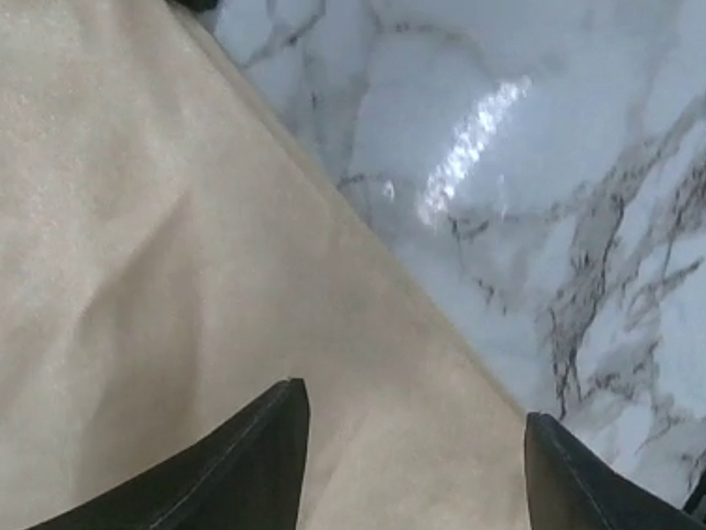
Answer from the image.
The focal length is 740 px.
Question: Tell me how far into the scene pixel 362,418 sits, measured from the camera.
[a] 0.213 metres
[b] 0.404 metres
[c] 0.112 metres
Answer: [a] 0.213 metres

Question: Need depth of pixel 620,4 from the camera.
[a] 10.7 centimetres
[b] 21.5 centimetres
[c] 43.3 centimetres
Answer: [b] 21.5 centimetres

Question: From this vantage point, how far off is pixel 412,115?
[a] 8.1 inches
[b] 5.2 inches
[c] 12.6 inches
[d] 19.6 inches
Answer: [a] 8.1 inches

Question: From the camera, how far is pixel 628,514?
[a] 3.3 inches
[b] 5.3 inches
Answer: [a] 3.3 inches

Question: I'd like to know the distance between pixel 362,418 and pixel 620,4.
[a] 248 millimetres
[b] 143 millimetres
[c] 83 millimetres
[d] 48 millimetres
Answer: [b] 143 millimetres

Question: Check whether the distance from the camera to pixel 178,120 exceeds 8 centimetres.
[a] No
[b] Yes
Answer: [b] Yes

